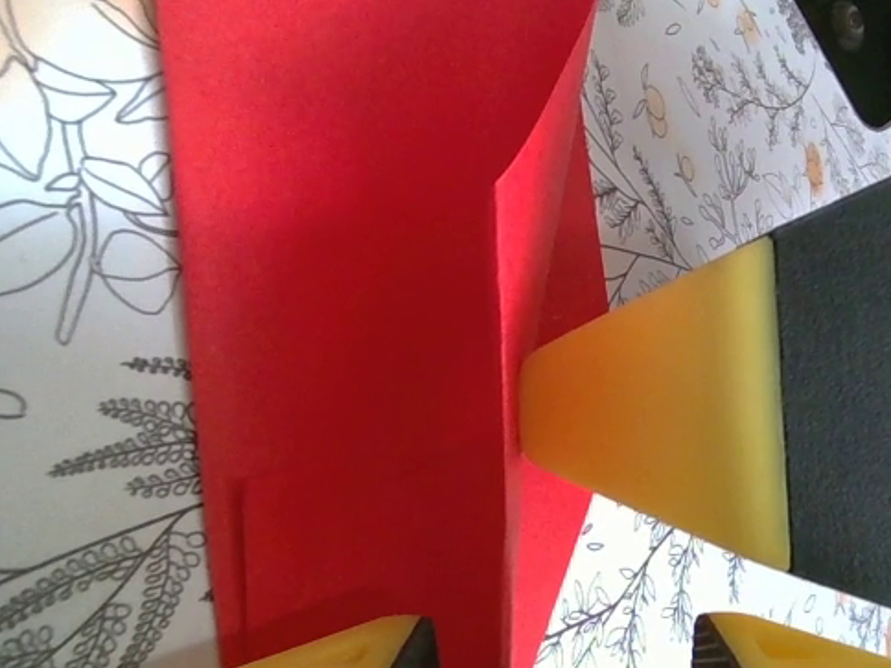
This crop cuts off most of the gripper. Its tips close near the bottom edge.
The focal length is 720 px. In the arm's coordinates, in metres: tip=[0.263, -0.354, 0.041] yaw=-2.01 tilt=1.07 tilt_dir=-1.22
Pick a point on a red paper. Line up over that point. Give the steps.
Red paper: pixel (363, 81)
Going straight down, the gripper lands at: (498, 637)
Error right in the picture ≈ -0.023 m
Error up in the picture ≈ 0.079 m
Picture right, in the arm's axes = (cos(yaw), sin(yaw)) = (cos(-2.01), sin(-2.01)) = (-0.425, -0.905)
Picture up, in the arm's axes = (-sin(yaw), cos(yaw)) = (0.905, -0.425)
Move = error right × picture right + error up × picture up = -0.023 × (-0.425, -0.905) + 0.079 × (0.905, -0.425) = (0.081, -0.013) m
New position = tip + move = (0.263, -0.354) + (0.081, -0.013) = (0.344, -0.367) m
Length of the move = √(0.081² + (-0.013)²) = 0.082 m
Lined up already (within 0.02 m)? 0.082 ≥ 0.02, so no
